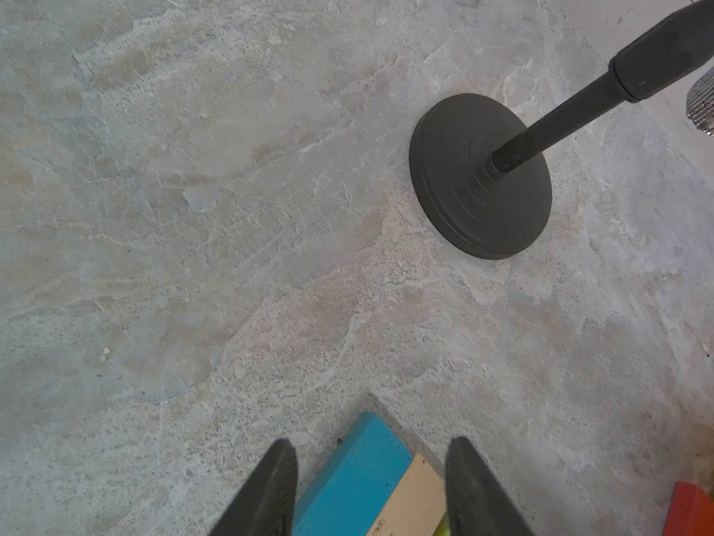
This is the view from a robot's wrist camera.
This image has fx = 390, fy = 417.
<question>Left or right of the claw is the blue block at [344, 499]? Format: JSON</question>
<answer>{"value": "left"}</answer>
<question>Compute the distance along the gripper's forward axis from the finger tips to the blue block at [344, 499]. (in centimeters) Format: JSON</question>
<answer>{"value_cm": 4.4}</answer>
